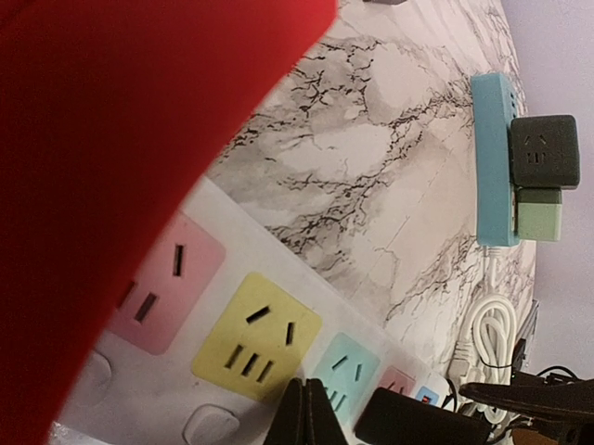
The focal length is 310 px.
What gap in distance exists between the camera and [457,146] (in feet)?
0.717

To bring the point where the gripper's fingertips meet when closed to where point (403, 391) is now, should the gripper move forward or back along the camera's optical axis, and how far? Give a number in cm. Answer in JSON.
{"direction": "forward", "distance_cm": 4.3}

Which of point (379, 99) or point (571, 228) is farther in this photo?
point (571, 228)

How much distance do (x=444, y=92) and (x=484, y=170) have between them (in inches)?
3.12

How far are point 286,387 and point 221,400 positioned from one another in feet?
0.064

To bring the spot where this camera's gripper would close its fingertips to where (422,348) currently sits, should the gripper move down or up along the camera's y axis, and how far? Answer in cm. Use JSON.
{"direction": "down", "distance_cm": 3.2}

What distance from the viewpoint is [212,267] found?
0.254ft

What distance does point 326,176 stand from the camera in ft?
0.453

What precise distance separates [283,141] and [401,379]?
0.398ft

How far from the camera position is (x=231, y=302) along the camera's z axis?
8.1 cm

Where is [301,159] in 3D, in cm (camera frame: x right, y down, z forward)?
(-0.1, -2.9, 12.9)

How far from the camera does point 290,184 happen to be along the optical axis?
12.7 cm

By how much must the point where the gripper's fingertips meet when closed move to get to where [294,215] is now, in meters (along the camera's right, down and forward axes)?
(-0.004, -0.058, 0.036)

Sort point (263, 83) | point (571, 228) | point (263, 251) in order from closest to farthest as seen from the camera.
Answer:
point (263, 251) < point (263, 83) < point (571, 228)

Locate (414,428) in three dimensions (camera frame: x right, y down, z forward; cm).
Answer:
(4.3, 7.7, 9.8)

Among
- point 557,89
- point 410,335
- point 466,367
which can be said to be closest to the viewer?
point 410,335

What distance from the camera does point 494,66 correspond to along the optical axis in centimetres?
29.1

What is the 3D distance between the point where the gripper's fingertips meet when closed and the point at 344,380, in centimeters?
2.3

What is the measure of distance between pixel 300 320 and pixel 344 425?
0.190ft

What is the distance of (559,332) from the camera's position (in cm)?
45.2

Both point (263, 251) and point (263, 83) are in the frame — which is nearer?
point (263, 251)

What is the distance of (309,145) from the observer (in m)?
0.132

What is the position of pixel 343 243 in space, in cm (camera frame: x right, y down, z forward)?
(1.9, 0.7, 14.7)

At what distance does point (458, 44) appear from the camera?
0.229 meters

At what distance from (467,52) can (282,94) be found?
0.234 metres
